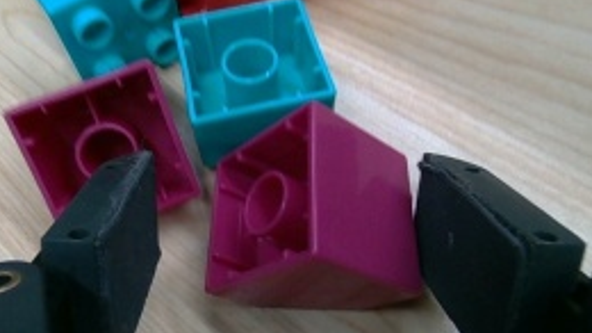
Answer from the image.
**I'd like to know the width of the glossy magenta plastic sloped brick near x=310, y=240.**
4.0 centimetres

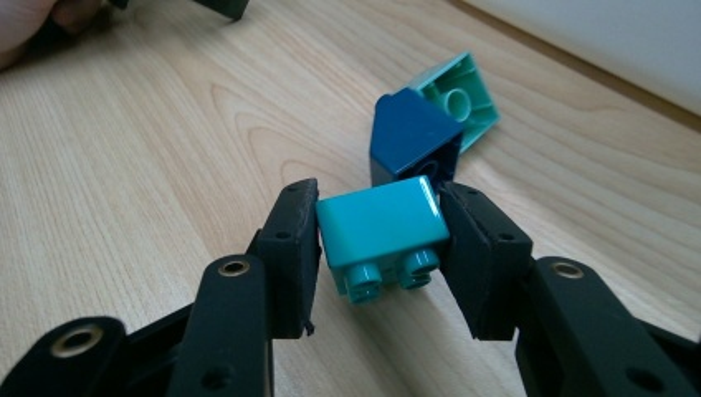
**I'd like to know the width of the turquoise brick near x=382, y=227.**
2.9 centimetres

